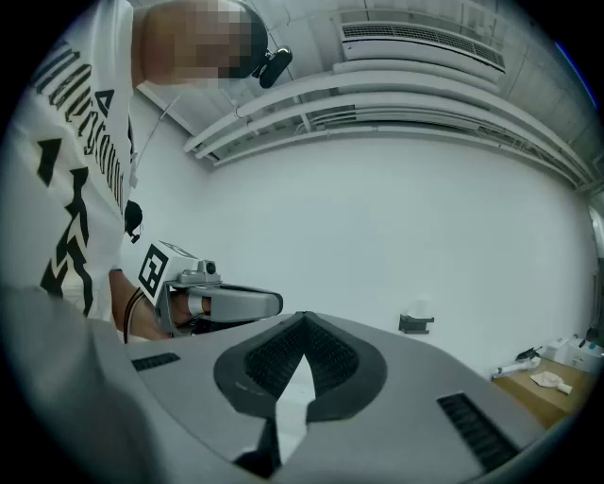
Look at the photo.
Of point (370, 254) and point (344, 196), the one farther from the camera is point (344, 196).
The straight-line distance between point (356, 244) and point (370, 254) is 10.8 cm.
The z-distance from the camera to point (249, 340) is 6.3 cm.
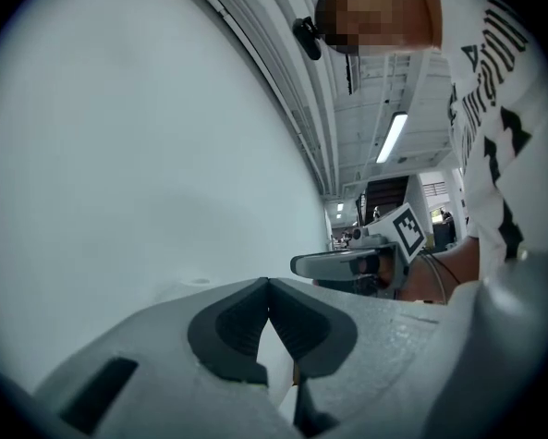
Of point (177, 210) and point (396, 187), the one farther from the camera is point (396, 187).
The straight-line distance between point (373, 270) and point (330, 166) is 262.5 cm.
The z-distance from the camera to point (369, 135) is 187.4 cm.
